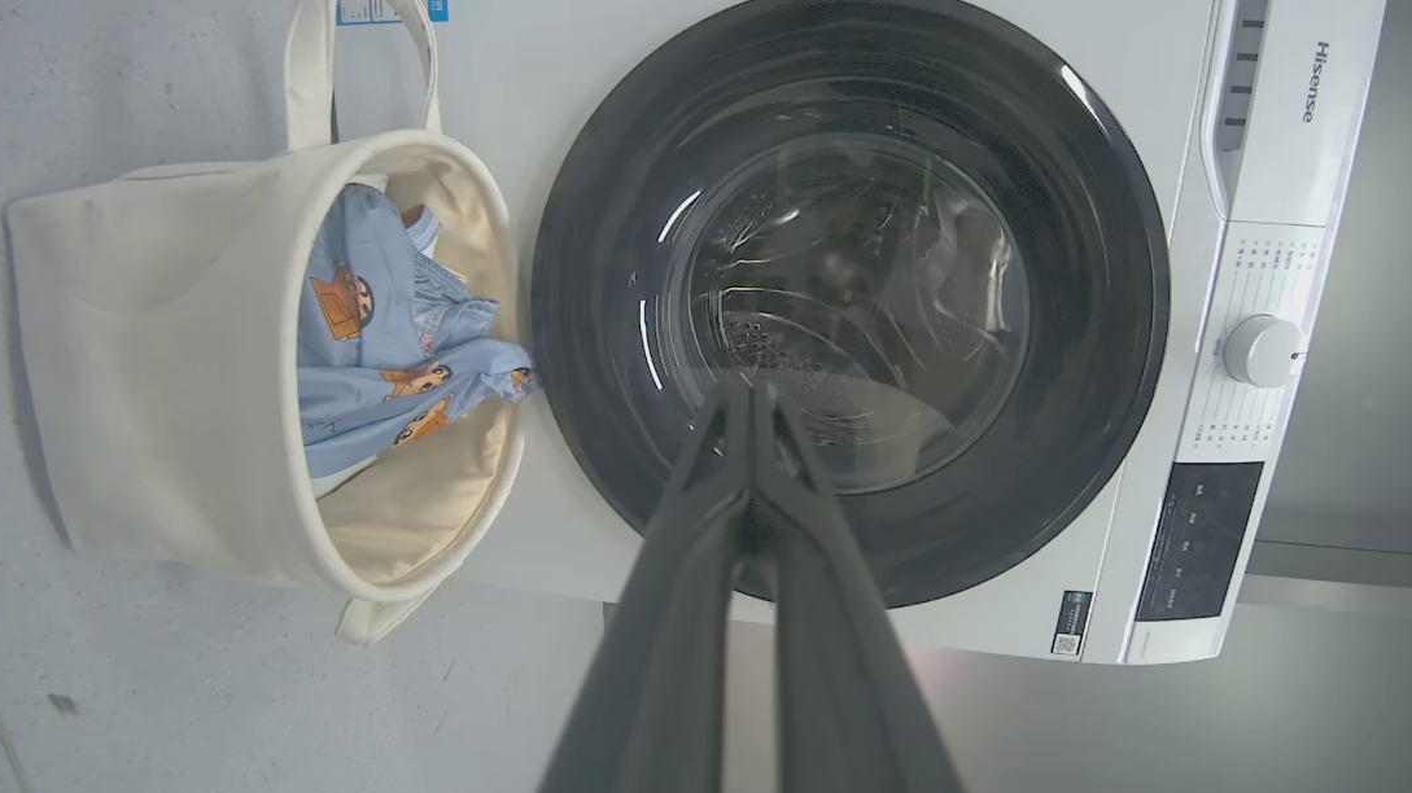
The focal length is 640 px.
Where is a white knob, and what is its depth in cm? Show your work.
Pixel: (1260, 351)
Edges: (1250, 383), (1270, 315)
Size in pixels = sqrt((1270 - 1250)^2 + (383 - 315)^2) = 71 px
Actual size ≈ 5.3 cm
Depth = focal length * actual size / size in pixels = 640 * 5.3 / 71 = 47.8 cm
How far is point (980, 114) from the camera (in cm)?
46.3
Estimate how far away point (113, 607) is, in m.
0.413
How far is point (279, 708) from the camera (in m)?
0.557
